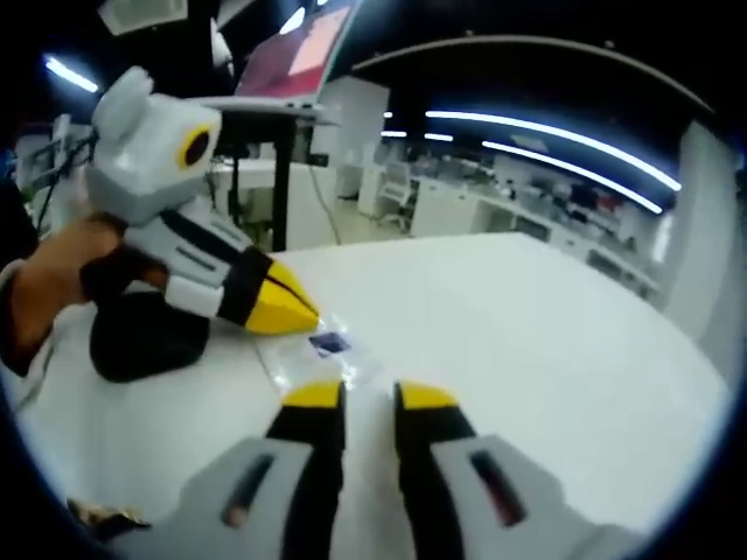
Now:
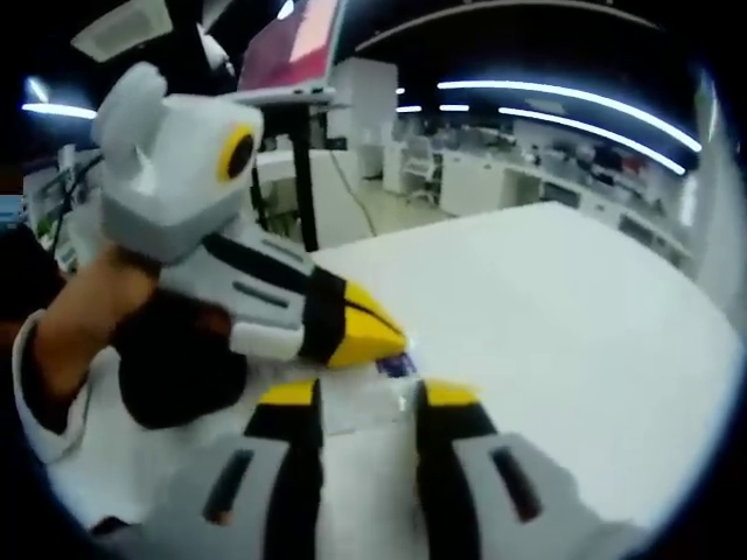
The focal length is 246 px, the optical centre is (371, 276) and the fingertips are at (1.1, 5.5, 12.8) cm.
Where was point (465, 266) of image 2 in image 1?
[420, 276]
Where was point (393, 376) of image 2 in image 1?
[328, 352]
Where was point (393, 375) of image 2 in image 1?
[328, 351]
